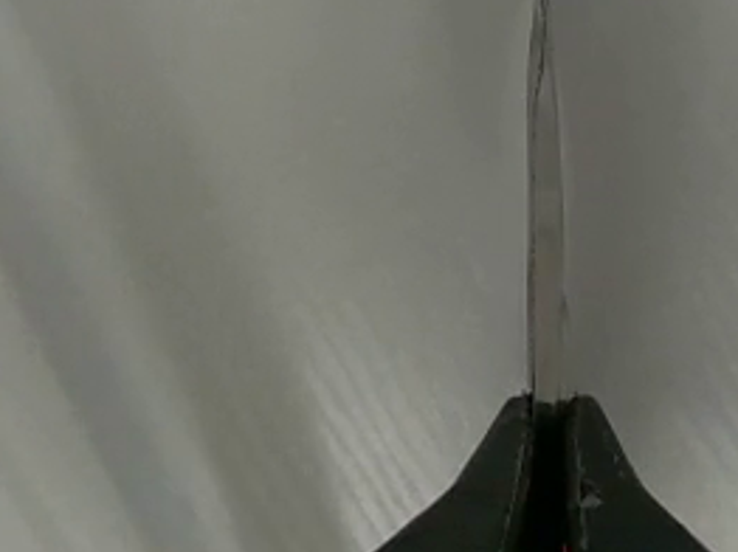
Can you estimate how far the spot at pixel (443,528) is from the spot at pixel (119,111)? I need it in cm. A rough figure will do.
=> 9 centimetres
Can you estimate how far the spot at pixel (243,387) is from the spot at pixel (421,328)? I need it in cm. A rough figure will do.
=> 3 centimetres
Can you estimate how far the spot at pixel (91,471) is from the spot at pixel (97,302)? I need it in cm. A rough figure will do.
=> 3 centimetres
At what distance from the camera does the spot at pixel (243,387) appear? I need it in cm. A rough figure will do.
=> 17 centimetres
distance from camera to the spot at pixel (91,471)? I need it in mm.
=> 181 millimetres
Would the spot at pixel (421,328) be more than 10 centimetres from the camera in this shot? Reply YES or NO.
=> YES
